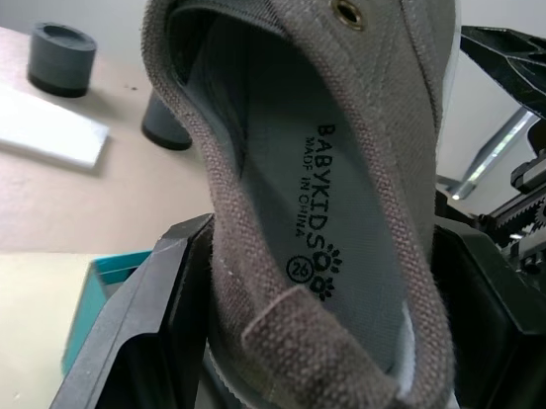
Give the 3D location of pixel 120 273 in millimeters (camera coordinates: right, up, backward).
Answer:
(-70, -31, -179)

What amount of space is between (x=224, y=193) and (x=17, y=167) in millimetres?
252

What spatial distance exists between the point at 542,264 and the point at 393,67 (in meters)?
0.09

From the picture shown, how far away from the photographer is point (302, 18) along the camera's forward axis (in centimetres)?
6.3

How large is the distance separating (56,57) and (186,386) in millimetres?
335

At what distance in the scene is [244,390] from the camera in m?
0.07

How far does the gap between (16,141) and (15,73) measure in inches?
4.47

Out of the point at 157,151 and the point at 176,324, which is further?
the point at 157,151

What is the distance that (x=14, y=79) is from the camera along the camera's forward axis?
331mm

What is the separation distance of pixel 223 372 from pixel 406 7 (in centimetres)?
8.2

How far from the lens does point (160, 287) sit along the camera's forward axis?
68 millimetres

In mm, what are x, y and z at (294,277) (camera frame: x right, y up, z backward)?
(4, -15, -82)

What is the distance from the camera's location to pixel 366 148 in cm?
6.2

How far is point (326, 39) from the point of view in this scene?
2.46 inches

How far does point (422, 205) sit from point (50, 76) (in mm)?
351

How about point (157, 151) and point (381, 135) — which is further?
point (157, 151)

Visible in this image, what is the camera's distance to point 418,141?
7.1 cm

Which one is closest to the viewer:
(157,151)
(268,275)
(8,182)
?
(268,275)

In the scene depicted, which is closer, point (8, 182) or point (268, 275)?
point (268, 275)

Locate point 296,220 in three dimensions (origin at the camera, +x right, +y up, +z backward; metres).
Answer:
(0.005, -0.004, -0.087)

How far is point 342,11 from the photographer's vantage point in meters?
0.07

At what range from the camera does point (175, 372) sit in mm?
64

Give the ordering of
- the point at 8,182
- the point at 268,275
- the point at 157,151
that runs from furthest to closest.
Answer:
the point at 157,151, the point at 8,182, the point at 268,275
